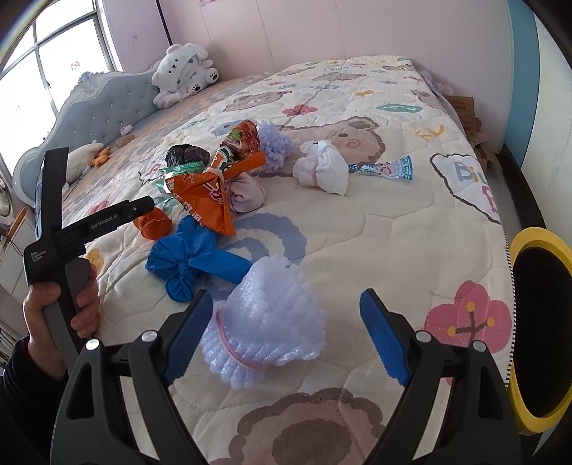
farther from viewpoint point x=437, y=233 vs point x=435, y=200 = point x=435, y=200
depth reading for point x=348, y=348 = 123 millimeters
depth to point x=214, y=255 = 173 millimeters
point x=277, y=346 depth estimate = 94 millimeters
